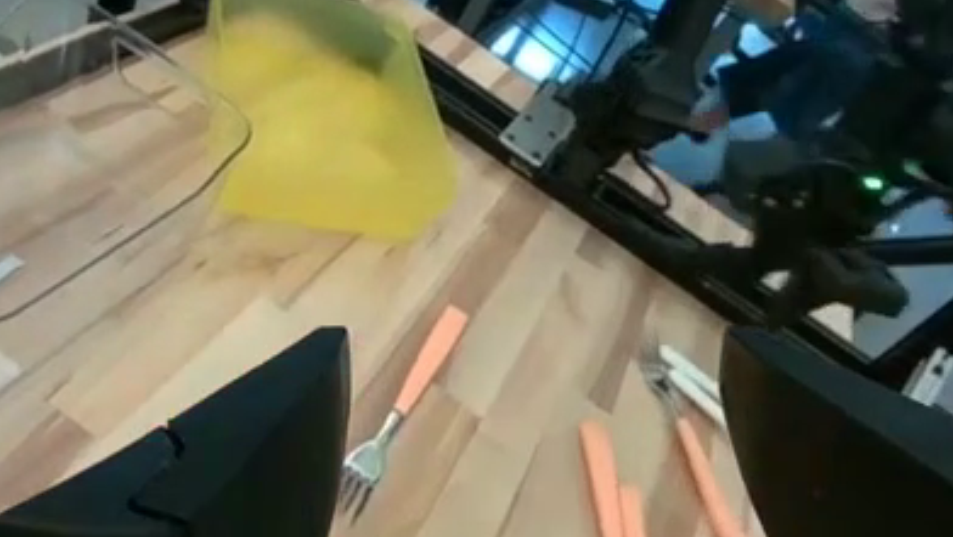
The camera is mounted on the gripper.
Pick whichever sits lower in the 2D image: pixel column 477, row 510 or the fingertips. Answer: pixel column 477, row 510
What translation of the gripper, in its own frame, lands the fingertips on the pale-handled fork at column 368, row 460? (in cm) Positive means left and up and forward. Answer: +7, -25, +31
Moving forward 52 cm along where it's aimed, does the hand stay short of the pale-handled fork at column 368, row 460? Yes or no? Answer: no
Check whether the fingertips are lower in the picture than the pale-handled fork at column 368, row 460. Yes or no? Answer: no
